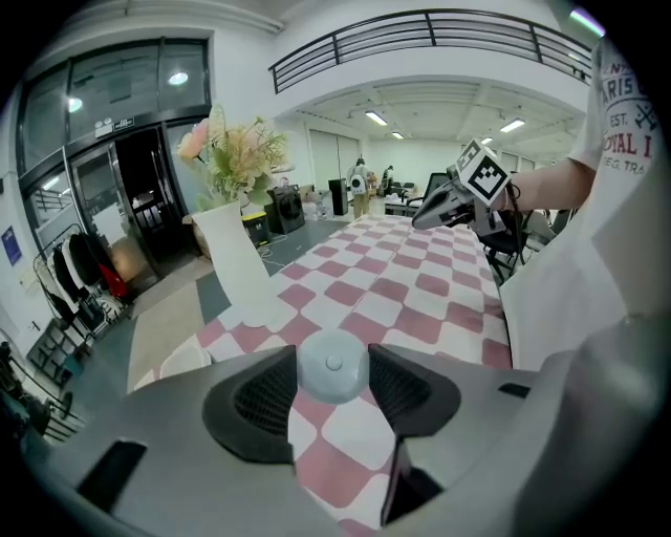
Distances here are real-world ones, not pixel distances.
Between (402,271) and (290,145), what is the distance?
407.4cm

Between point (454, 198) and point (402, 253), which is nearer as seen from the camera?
point (454, 198)

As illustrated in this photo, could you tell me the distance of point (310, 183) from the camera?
394.4 centimetres

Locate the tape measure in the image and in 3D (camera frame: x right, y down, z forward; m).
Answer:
[333, 367], at (0.001, 0.070, 0.102)

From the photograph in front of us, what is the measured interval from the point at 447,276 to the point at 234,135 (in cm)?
51.1

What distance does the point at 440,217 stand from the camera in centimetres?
24.5

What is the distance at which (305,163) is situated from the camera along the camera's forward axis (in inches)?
141.73

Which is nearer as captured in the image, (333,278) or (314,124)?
(333,278)

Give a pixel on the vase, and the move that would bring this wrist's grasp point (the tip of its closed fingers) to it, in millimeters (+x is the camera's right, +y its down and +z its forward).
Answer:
(239, 269), offset (-161, -53, 128)

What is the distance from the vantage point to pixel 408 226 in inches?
26.50

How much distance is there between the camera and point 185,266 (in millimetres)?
2180

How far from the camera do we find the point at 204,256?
2.37m

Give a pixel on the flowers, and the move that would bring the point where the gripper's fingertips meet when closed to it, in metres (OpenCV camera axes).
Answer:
(236, 152), offset (-0.118, -0.186, 0.030)

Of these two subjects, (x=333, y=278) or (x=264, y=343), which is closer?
(x=264, y=343)

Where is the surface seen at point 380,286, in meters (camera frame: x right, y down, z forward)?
(0.113, 0.043, 0.370)

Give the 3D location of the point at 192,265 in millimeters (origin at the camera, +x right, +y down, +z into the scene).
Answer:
(-2394, -50, 2180)

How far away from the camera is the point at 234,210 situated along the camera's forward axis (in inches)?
8.04

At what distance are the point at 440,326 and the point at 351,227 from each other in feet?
1.85

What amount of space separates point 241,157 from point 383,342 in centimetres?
33.9

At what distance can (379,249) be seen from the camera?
0.52 m
